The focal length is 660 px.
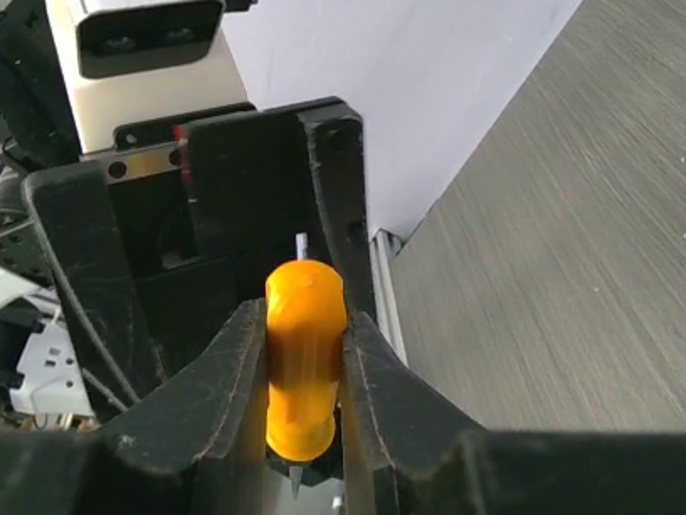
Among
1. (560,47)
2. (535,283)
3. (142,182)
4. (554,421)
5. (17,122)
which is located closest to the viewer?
(142,182)

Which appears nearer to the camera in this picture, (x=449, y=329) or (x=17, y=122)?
(x=17, y=122)

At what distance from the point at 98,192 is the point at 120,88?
0.132 ft

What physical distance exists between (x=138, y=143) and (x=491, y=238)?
17.58 inches

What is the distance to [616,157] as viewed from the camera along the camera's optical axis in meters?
0.490

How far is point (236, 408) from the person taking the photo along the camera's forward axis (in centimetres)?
8.5

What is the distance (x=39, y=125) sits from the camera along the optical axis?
0.254 metres

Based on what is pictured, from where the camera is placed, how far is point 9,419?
0.513 metres

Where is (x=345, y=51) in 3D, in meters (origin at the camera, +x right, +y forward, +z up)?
(0.002, 0.687, 0.217)

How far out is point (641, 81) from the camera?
49.5cm

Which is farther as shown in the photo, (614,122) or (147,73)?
(614,122)

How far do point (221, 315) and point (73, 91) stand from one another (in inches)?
3.41

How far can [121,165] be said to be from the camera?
20.1cm

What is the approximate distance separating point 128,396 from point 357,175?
0.102 meters

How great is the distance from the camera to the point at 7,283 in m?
0.369

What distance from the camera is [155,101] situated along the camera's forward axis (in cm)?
21.2

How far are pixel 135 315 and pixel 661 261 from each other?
34.5 cm

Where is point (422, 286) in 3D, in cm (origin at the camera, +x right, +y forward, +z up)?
(8.2, 68.9, -3.0)

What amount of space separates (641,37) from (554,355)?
256 millimetres

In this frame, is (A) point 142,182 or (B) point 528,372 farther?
(B) point 528,372

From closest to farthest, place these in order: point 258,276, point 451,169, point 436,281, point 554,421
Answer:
1. point 258,276
2. point 554,421
3. point 436,281
4. point 451,169

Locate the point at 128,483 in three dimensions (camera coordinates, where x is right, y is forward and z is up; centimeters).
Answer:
(-1.4, 4.2, -1.4)

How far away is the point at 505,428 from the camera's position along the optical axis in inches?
19.41
